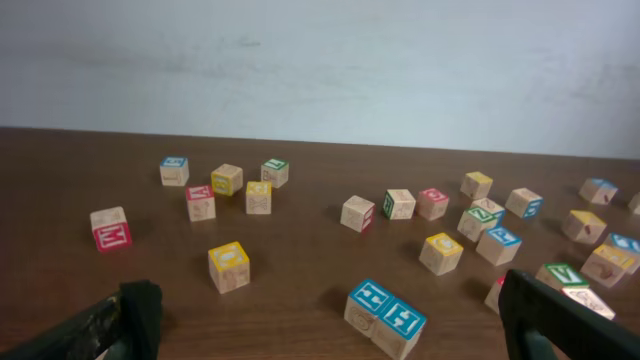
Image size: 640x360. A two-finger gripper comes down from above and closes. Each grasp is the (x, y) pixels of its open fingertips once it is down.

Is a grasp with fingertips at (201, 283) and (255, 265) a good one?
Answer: Yes

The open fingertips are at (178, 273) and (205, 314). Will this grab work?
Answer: No

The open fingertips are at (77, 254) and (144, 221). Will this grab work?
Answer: Yes

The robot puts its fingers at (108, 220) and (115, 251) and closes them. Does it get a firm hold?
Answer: Yes

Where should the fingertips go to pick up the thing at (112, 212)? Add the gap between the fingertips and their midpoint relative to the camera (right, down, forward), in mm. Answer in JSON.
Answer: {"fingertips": [[84, 242], [139, 228]], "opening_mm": 52, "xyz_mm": [-226, 59, 350]}

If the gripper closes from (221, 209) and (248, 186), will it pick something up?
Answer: No

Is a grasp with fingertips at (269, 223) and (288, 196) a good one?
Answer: No

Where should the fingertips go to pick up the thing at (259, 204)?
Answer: [[251, 218], [273, 192]]

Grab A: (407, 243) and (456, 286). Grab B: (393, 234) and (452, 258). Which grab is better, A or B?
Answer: A

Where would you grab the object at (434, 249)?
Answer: [[409, 247], [468, 274]]

